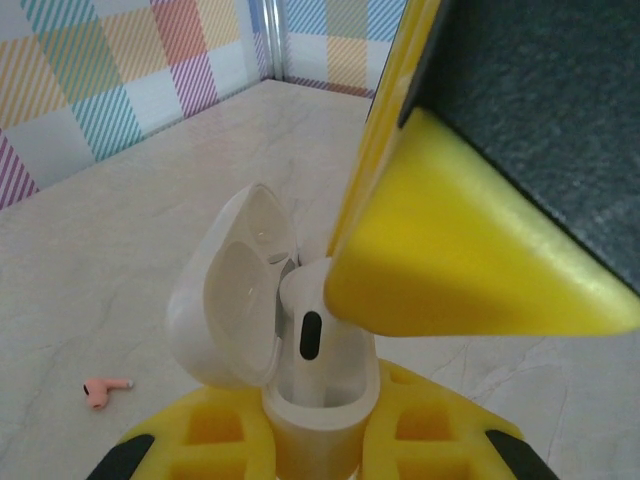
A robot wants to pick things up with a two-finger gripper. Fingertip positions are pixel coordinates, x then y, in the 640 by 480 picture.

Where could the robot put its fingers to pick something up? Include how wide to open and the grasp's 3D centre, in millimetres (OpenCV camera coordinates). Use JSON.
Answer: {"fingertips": [[100, 364], [108, 430]], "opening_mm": 58, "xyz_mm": [-152, 112, 282]}

